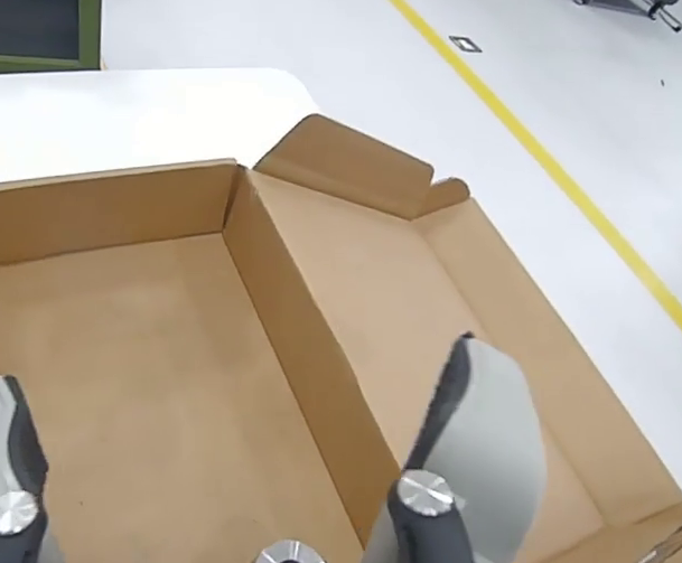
Who's closer to the camera, the surface at (421, 219) or the surface at (644, 65)?
A) the surface at (644, 65)
B) the surface at (421, 219)
B) the surface at (421, 219)
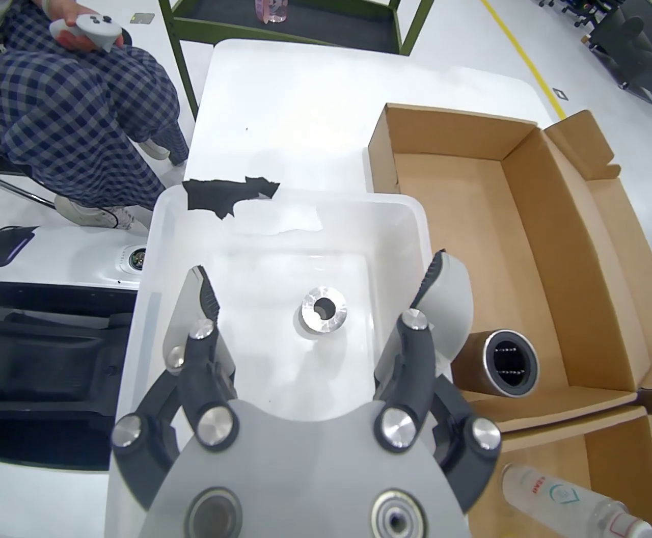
Who's closer to the camera, the surface at (505, 294) or the black bearing sleeve at (510, 361)?
A) the black bearing sleeve at (510, 361)
B) the surface at (505, 294)
A) the black bearing sleeve at (510, 361)
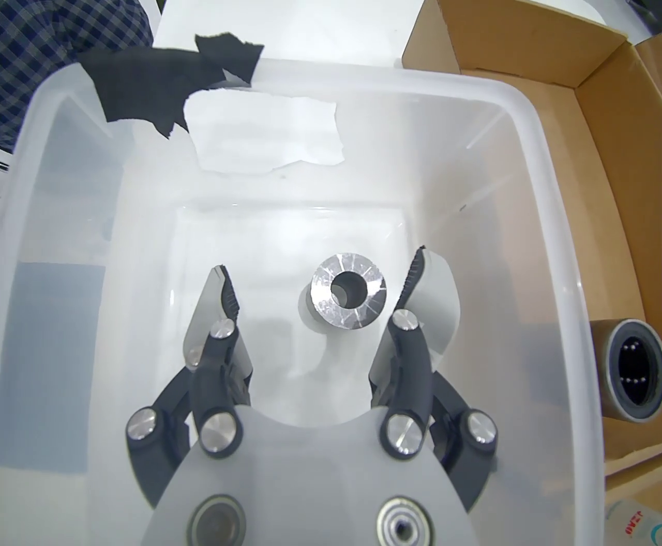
Who's closer to the camera, the surface at (419, 216) or the silver bushing at (363, 309)?
A) the silver bushing at (363, 309)
B) the surface at (419, 216)
A) the silver bushing at (363, 309)
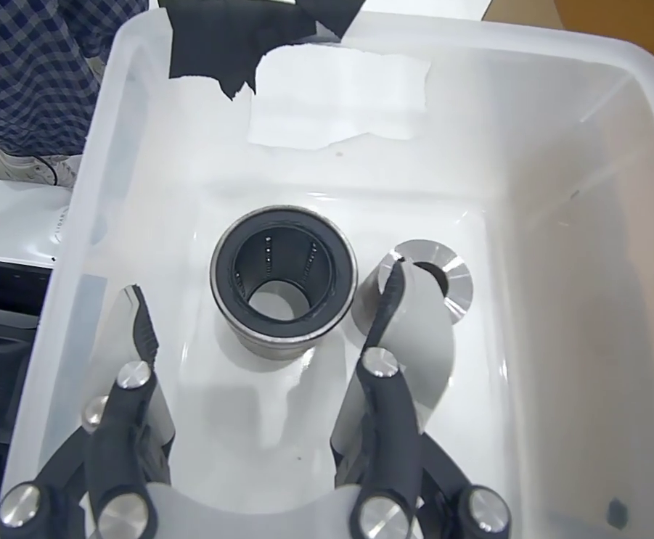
Who's closer to the camera, the surface at (221, 355) or the surface at (327, 9)?
A) the surface at (327, 9)
B) the surface at (221, 355)
A) the surface at (327, 9)
